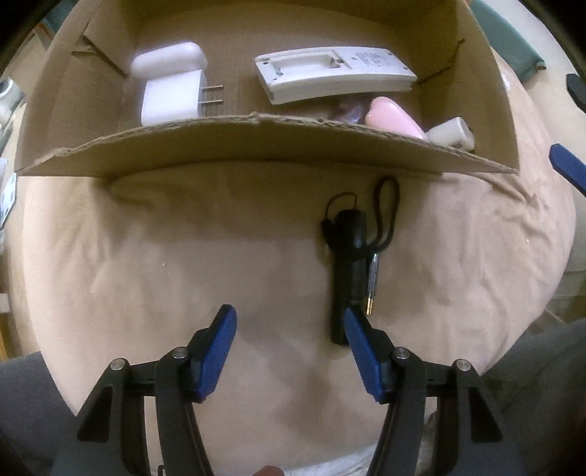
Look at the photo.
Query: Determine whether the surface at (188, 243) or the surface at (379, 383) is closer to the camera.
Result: The surface at (379, 383)
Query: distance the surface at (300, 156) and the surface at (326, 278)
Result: Approximately 77 mm
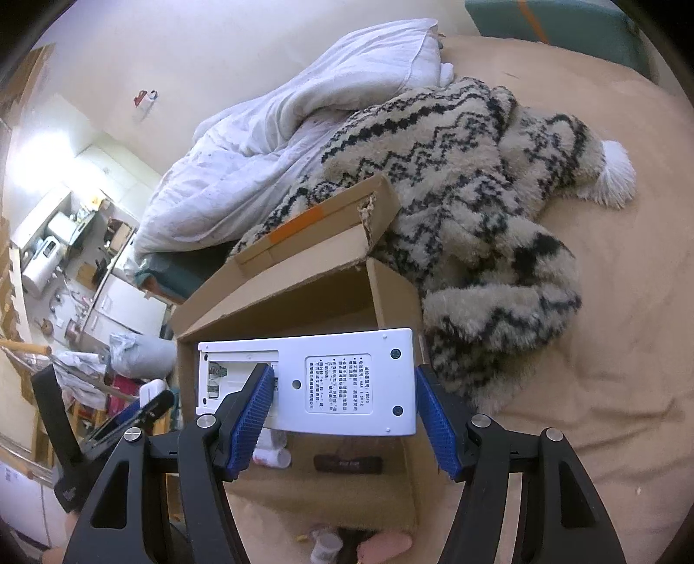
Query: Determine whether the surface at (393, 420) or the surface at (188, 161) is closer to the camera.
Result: The surface at (393, 420)
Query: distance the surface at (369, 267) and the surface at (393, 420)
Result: Approximately 97 mm
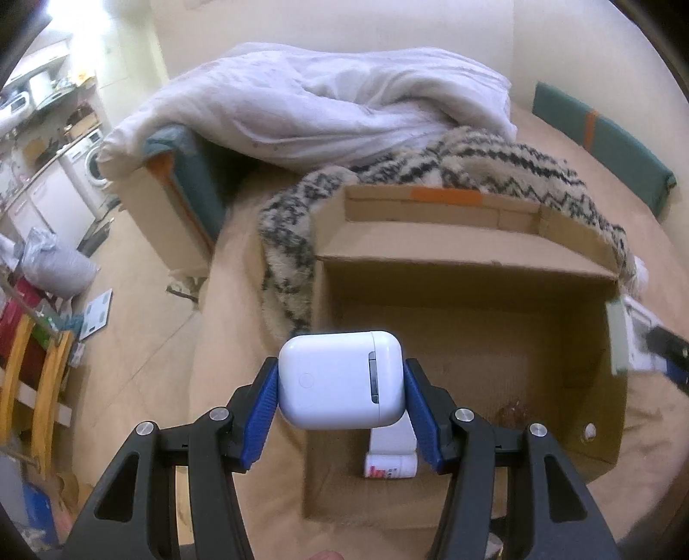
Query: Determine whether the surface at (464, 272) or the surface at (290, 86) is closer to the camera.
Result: The surface at (464, 272)
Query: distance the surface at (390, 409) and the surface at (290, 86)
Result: Approximately 753 mm
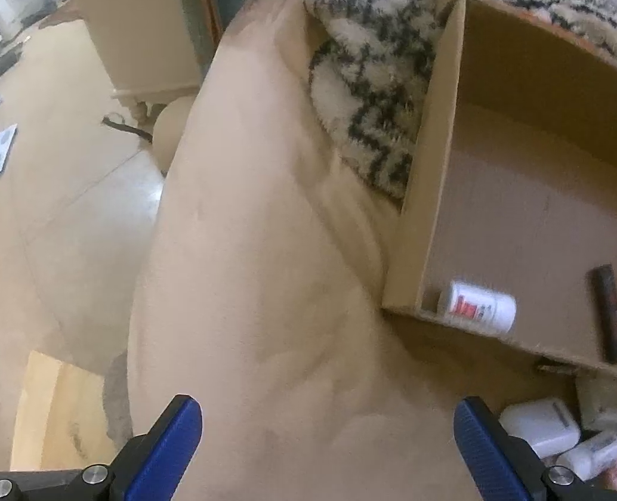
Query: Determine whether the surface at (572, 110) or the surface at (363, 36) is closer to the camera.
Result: The surface at (572, 110)
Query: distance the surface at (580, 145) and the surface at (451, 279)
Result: Approximately 176 mm
